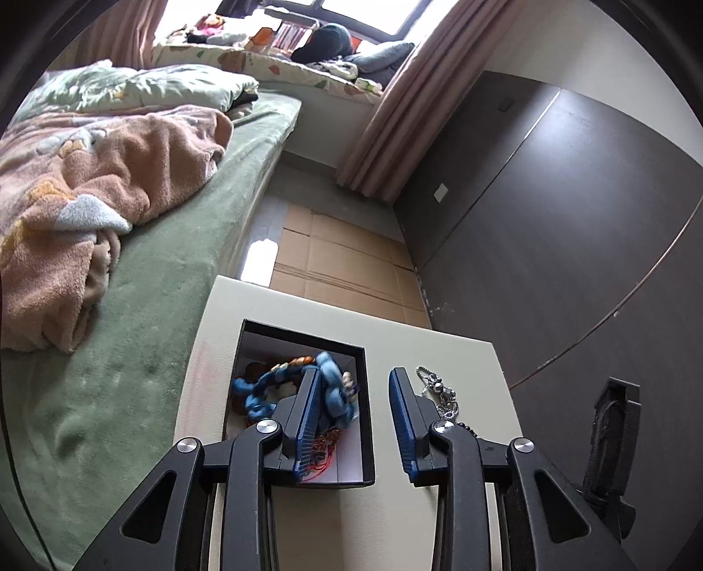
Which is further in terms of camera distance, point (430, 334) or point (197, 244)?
point (430, 334)

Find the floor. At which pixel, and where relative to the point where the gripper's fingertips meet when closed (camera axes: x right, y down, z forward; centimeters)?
(343, 263), offset (-4.3, -21.1, 99.3)

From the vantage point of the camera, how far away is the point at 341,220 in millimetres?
1345

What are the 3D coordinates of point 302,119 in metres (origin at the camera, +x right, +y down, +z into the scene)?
(-0.297, -1.076, 1.279)

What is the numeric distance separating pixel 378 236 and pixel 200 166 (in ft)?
3.774

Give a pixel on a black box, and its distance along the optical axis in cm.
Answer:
[364, 413], 19.4 cm

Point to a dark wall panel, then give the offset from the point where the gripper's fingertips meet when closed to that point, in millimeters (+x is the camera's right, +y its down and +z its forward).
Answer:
(571,219), offset (657, -295, 459)

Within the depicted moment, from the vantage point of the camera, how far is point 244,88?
592 millimetres

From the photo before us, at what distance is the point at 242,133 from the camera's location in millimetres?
550

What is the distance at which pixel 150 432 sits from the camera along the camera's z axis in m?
0.148

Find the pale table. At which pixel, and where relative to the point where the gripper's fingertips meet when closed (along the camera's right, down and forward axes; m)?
(465, 351), offset (0.171, 0.035, 0.254)

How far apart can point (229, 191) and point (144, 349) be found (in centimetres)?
30.4

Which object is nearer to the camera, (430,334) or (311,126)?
(430,334)

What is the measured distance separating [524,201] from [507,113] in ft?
1.745

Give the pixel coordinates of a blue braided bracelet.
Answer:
(333, 387)

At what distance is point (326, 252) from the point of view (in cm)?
112.1

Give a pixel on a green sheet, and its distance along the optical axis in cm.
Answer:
(145, 351), 18.3 cm

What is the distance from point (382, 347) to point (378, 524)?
0.651 ft

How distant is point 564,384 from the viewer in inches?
20.92

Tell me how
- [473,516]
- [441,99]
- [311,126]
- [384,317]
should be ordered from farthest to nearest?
[311,126] → [441,99] → [384,317] → [473,516]

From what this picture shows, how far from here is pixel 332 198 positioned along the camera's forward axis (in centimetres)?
145.4

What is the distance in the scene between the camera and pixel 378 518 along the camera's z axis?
0.605 feet

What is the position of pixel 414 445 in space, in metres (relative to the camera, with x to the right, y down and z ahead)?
(0.019, 0.043, 0.074)
